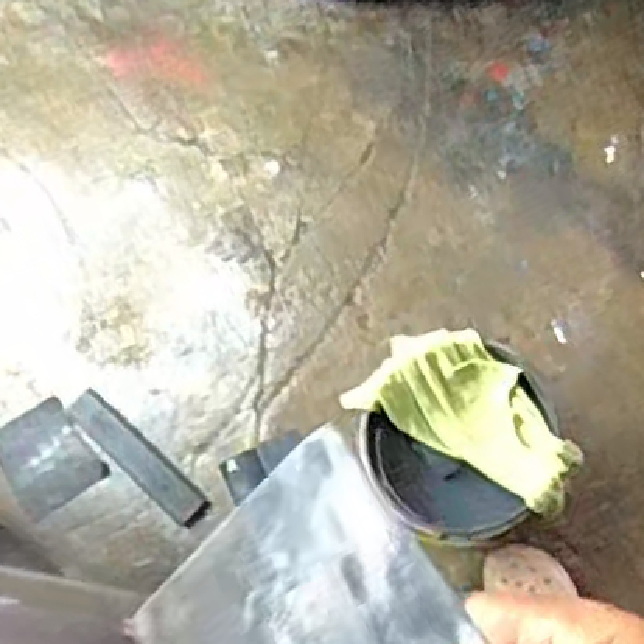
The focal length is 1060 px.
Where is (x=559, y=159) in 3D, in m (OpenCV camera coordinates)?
(0.352, -0.241, 1.533)

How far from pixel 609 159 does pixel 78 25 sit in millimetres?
850

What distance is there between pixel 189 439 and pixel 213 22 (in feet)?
2.159

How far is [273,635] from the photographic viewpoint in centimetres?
38.5

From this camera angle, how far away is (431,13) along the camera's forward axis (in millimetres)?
1670

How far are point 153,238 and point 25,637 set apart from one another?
3.353 feet

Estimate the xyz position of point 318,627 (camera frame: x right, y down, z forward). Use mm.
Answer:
(-1, 110, 386)

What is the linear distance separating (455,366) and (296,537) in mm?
865

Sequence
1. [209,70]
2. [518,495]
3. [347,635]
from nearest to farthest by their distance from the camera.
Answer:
1. [347,635]
2. [518,495]
3. [209,70]

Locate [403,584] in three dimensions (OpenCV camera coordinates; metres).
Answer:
(0.030, 0.096, 0.387)

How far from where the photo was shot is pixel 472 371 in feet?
4.058

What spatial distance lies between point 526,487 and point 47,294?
0.793 m

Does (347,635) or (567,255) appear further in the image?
(567,255)

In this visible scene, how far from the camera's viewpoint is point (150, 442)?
148.7 centimetres

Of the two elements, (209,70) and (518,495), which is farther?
(209,70)

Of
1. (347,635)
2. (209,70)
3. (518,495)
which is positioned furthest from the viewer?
(209,70)

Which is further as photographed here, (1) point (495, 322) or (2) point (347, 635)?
(1) point (495, 322)

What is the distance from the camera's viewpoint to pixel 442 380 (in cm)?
123.2

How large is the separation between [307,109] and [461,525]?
0.717 meters

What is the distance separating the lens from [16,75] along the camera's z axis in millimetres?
1706

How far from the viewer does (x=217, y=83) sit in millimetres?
1654

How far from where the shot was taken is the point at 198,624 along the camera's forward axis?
0.383m

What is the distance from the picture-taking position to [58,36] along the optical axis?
5.620 feet
